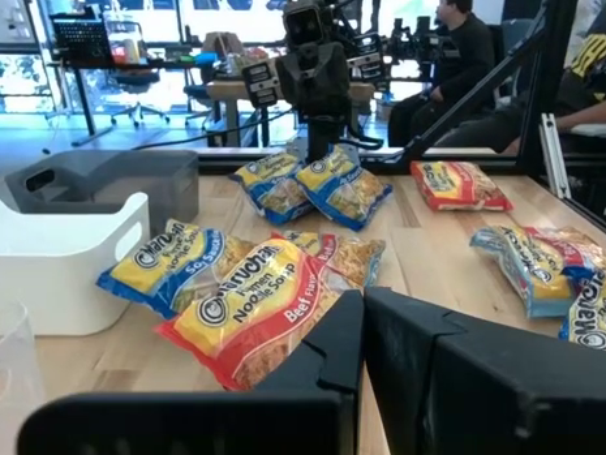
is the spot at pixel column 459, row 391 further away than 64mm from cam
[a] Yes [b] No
[b] No
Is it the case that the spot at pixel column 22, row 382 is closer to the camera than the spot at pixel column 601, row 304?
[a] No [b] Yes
[b] Yes
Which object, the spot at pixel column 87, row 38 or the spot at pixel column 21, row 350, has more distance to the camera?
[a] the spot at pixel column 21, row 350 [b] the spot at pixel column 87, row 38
[b] the spot at pixel column 87, row 38
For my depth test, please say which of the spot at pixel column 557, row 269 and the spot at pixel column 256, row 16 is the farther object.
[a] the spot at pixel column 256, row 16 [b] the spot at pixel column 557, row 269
[a] the spot at pixel column 256, row 16
